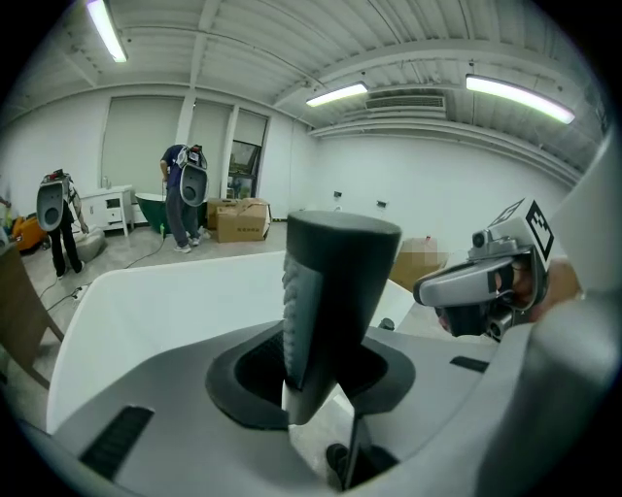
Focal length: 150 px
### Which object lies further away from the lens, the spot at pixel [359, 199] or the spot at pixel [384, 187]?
spot at pixel [359, 199]

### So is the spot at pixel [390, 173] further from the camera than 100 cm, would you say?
yes

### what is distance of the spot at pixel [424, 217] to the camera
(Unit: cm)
203

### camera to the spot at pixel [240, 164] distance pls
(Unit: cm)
281

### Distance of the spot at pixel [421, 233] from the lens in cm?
210

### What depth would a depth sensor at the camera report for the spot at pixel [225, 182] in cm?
264

